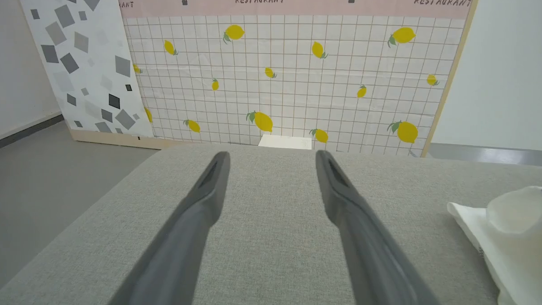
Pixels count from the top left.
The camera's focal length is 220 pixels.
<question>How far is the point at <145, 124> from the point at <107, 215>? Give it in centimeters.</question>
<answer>About 93.0 cm.</answer>
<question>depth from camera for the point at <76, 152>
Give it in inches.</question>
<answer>Around 45.7 in.</answer>
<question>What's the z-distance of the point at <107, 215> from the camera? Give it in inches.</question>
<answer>Roughly 11.7 in from the viewpoint.</answer>
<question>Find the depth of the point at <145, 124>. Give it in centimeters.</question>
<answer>Estimated at 109.7 cm.</answer>
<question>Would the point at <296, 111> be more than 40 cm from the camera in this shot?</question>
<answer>yes</answer>
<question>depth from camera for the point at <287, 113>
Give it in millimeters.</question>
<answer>Estimated at 950 mm.</answer>
